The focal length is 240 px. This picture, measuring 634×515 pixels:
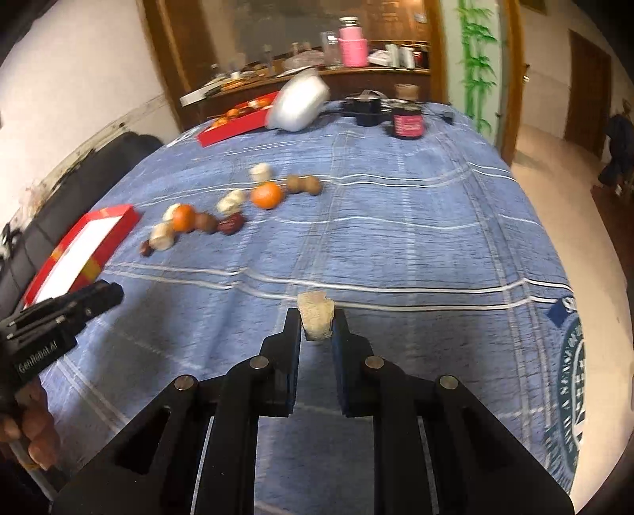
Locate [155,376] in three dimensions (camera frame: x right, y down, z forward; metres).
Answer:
(-0.121, 0.090, 0.142)

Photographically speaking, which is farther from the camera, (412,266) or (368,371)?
(412,266)

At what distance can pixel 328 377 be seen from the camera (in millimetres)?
129

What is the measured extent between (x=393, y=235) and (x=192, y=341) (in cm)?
18.0

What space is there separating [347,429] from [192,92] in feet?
4.382

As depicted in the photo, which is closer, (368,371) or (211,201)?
(368,371)

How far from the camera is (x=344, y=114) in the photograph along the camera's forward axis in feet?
1.454

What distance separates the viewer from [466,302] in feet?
0.443

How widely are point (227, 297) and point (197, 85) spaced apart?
54.19 inches

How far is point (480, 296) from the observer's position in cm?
13.4

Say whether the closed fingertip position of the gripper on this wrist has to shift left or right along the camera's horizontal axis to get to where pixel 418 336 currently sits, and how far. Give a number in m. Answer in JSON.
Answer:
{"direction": "right", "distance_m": 0.062}

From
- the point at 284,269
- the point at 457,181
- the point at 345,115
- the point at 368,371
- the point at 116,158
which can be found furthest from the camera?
the point at 116,158

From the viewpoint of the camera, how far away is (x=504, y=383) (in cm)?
8.9

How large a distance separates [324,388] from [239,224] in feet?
0.583

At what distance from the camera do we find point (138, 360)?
15.2cm

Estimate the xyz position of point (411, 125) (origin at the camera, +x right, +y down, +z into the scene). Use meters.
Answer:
(0.150, -0.203, 0.310)

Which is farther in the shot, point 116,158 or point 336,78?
point 116,158

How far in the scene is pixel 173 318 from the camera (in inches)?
6.99

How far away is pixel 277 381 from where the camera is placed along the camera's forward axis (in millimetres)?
68

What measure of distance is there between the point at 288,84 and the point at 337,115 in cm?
16.4

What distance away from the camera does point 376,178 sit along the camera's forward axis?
258mm

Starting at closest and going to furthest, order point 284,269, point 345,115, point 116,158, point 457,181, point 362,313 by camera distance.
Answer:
point 362,313 < point 284,269 < point 457,181 < point 345,115 < point 116,158

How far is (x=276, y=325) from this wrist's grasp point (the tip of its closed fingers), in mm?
41

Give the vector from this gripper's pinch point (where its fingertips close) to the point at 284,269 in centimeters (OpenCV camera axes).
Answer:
(-2.4, -2.7, 6.3)

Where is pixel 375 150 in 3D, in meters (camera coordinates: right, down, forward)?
(0.086, -0.149, 0.306)

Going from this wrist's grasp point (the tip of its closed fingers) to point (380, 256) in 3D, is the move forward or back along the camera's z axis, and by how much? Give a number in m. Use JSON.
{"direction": "forward", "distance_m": 0.053}

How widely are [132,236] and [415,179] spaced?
390 millimetres
